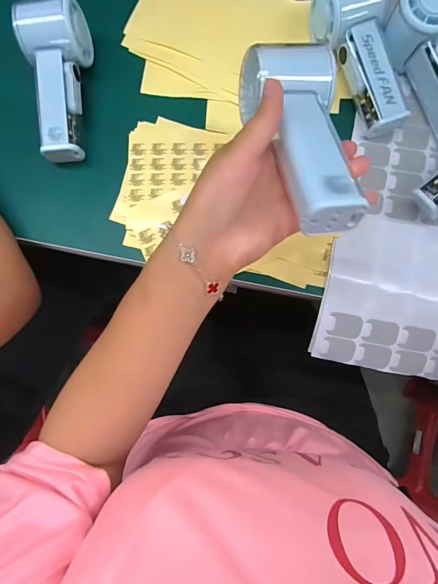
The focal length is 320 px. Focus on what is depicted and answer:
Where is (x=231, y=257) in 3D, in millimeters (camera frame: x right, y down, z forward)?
(8, -22, 212)

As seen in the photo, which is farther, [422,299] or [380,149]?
[380,149]

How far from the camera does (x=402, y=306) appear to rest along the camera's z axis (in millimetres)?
319

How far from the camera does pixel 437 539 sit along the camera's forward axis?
0.20 meters

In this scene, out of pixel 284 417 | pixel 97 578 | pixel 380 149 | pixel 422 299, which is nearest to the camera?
pixel 97 578

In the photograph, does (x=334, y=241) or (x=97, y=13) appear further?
(x=97, y=13)

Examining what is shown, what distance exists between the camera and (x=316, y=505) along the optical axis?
19.9cm

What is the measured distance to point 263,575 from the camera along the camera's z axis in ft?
0.56

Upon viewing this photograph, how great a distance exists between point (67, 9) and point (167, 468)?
1.388ft

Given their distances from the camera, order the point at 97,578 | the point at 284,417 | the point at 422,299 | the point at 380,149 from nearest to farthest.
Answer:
the point at 97,578
the point at 422,299
the point at 380,149
the point at 284,417

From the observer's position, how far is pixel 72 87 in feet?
1.12

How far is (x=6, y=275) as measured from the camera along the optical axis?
32.0 cm

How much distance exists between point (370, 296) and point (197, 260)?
203 millimetres

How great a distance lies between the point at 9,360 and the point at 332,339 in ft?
1.54

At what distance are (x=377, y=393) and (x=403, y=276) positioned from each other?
2.553 feet

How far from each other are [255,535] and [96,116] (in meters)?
0.41

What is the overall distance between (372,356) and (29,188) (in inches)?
15.98

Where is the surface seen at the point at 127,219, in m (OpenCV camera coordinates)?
(-0.096, -0.076, 0.345)

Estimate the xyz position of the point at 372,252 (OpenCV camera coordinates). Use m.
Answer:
(0.155, -0.039, 0.326)

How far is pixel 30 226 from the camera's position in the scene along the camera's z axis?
1.150 ft

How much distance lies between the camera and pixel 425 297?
31.5cm

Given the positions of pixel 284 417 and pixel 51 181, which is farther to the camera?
pixel 284 417

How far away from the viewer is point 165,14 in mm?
380
